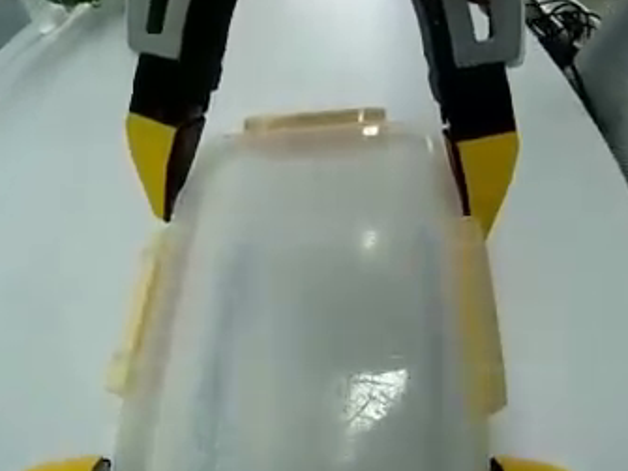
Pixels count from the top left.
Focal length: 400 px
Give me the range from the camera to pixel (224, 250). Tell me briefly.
Seen from the camera, pixel (224, 250) lies at a depth of 18.5 centimetres.
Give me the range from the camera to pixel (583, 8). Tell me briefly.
Seen from the camera, pixel (583, 8) lies at a depth of 45.4 centimetres.
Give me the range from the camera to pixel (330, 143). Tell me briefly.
Seen from the camera, pixel (330, 143) lies at a depth of 20.9 centimetres.
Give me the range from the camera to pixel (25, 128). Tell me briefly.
Seen from the camera, pixel (25, 128) lies at a depth of 41.6 centimetres.
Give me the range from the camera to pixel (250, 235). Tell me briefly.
Seen from the camera, pixel (250, 235) lies at a depth of 18.8 centimetres.
